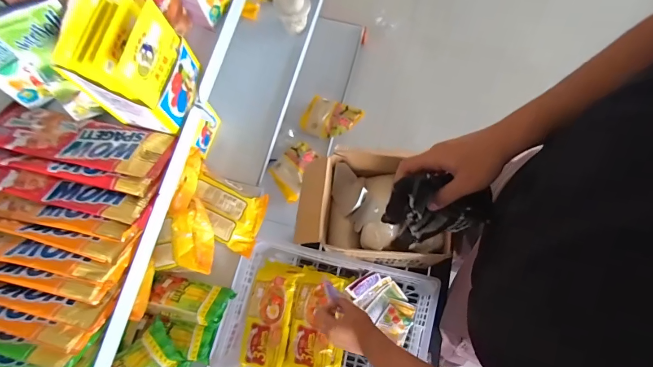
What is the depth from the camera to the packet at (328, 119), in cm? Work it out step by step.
Opposite edges: (307, 105), (359, 121)
Actual span across the view ≈ 19.6 cm
Apparent span = √((359 - 307)² + (121 - 105)²) = 54 px
Focal length ≈ 350 px
Distance = focal length × actual span / apparent span = 350 × 19.6 / 54 = 127.0 cm
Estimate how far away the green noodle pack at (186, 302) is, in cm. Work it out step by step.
Opposite edges: (151, 290), (225, 309)
Actual span across the view ≈ 16.2 cm
Apparent span = √((225 - 151)² + (309 - 290)²) = 76 px
Distance = focal length × actual span / apparent span = 350 × 16.2 / 76 = 74.6 cm
